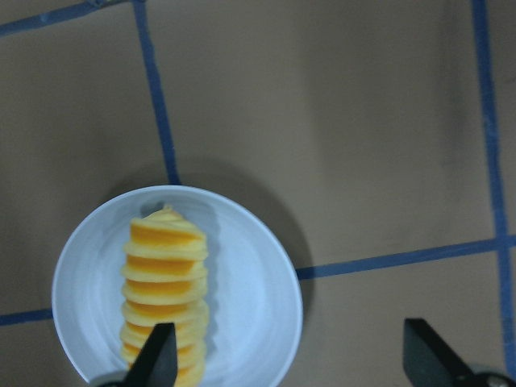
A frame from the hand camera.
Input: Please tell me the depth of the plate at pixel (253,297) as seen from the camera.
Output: 313 millimetres
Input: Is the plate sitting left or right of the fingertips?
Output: Left
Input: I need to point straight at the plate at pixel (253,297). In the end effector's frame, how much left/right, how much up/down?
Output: Left 17 millimetres, then down 46 millimetres
